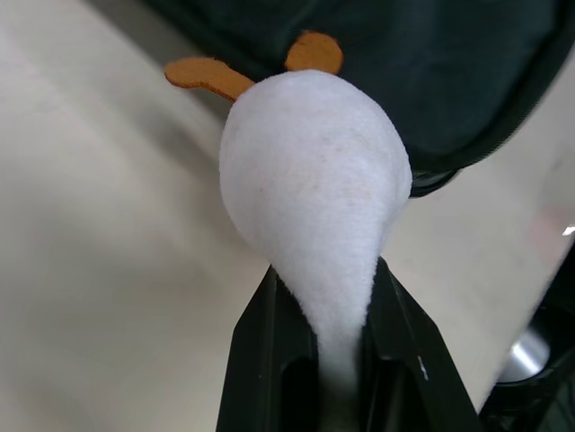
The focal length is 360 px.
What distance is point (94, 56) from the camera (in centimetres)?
14.9

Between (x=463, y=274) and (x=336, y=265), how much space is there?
0.529 ft

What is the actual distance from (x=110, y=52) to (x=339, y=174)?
0.136 meters

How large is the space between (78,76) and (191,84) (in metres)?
0.071

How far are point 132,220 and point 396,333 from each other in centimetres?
11.3

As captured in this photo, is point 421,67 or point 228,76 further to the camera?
point 421,67

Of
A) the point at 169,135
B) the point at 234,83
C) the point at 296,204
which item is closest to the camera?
the point at 296,204

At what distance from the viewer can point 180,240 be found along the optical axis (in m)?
0.138

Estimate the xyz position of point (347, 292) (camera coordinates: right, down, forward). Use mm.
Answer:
(10, 13, 60)

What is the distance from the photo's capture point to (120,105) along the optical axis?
0.485ft

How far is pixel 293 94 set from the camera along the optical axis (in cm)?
7.7

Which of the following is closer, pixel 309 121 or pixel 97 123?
pixel 309 121

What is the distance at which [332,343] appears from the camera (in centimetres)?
6.0

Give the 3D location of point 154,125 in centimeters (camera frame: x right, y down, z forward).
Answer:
(-5.7, -3.8, 14.9)

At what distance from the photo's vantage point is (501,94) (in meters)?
0.179

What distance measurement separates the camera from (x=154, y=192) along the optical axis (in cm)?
14.3

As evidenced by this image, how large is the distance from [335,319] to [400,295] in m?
0.014

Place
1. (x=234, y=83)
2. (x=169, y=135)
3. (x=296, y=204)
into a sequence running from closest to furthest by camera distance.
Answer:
(x=296, y=204)
(x=234, y=83)
(x=169, y=135)

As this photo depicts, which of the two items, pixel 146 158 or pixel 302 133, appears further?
pixel 146 158

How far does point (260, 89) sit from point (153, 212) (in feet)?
0.259

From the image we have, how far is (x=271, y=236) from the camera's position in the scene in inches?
2.62

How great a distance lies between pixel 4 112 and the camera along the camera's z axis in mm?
135

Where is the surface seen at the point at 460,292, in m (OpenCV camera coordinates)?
(0.094, 0.042, 0.191)
